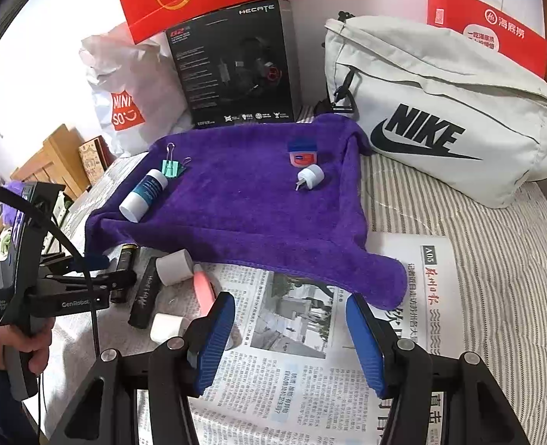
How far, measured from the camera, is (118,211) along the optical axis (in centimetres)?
29.5

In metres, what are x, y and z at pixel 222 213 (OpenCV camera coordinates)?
(-0.059, -0.011, 0.271)

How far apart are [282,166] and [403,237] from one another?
177 millimetres

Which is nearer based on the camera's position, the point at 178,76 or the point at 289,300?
the point at 289,300

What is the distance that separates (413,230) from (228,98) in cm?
37.5

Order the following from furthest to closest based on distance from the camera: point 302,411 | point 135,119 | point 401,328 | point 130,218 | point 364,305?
point 135,119 > point 130,218 > point 401,328 > point 302,411 > point 364,305

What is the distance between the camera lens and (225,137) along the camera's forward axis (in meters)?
0.358

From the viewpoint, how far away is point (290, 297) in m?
0.195

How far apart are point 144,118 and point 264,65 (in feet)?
0.795

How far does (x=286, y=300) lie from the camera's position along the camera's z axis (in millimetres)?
194

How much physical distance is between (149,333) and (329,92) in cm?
37.9

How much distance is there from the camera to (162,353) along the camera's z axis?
0.221 feet

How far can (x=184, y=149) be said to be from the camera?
1.254ft

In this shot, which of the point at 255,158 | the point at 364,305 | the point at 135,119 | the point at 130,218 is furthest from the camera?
the point at 135,119

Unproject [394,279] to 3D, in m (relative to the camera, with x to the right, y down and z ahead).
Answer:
(0.090, 0.042, 0.158)

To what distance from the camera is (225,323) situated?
99 mm

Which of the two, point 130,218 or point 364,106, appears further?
point 130,218

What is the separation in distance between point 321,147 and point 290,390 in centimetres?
28.8

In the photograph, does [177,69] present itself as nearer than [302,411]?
No

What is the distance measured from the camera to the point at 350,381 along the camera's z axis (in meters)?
0.137

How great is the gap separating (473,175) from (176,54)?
0.501 meters

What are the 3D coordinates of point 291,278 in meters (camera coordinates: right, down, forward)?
(0.016, 0.049, 0.207)

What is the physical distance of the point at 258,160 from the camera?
331 mm
